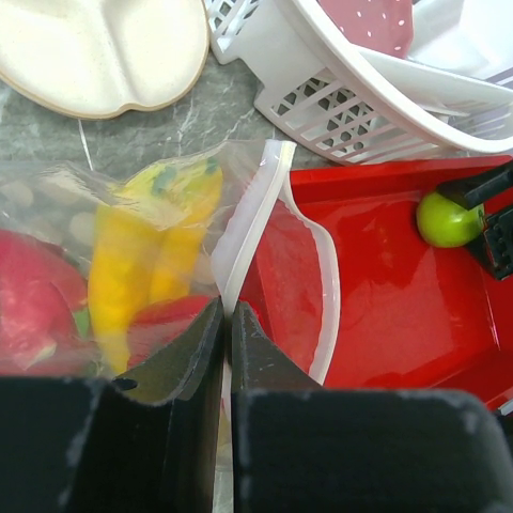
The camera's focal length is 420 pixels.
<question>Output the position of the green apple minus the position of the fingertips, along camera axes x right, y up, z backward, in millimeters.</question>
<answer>(245, 66, -347)</answer>
